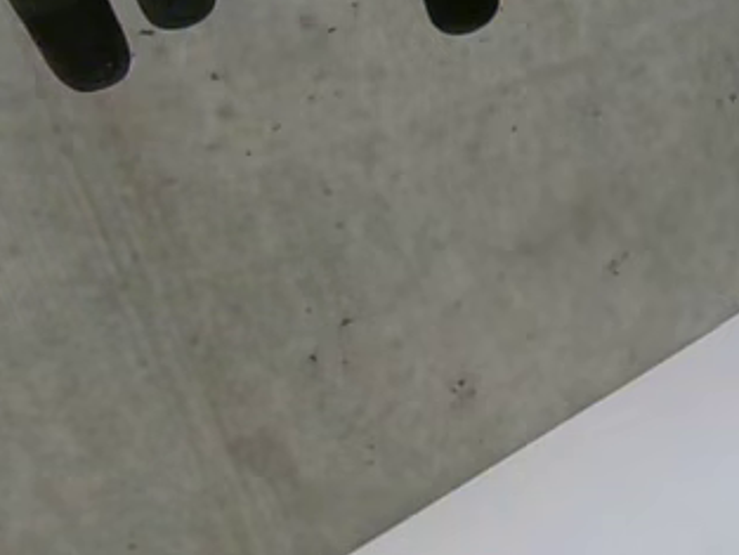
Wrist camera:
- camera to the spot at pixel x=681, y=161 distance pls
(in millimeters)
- That's 899 millimeters.
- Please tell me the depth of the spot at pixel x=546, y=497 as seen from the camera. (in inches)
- It's roughly 26.3 inches from the lens.
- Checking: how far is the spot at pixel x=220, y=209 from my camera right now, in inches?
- Roughly 26.9 inches.
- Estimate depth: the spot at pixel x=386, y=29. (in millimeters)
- 744 millimeters, roughly.
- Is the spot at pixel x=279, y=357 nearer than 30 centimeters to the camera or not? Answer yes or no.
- No
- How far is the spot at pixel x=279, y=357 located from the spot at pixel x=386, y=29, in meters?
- I get 0.273 meters.
